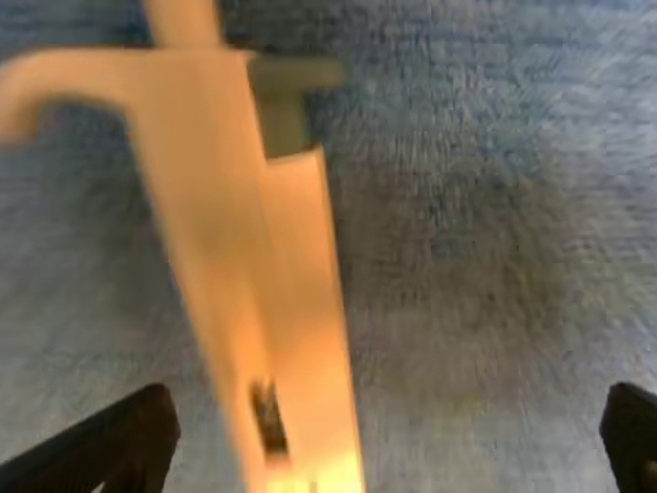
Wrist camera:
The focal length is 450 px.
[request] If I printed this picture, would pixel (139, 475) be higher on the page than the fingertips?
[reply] No
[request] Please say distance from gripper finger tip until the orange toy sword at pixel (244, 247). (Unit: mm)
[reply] Approximately 46 millimeters
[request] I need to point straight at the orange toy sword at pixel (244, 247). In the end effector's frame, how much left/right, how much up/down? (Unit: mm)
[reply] Left by 30 millimeters, up by 33 millimeters
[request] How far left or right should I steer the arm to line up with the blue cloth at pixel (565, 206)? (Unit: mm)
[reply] Right by 42 millimeters
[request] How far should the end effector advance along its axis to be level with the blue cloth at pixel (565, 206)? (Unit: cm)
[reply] Approximately 3 centimeters
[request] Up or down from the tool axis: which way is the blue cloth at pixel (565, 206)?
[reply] Up
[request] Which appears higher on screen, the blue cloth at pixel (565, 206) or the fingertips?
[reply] The blue cloth at pixel (565, 206)
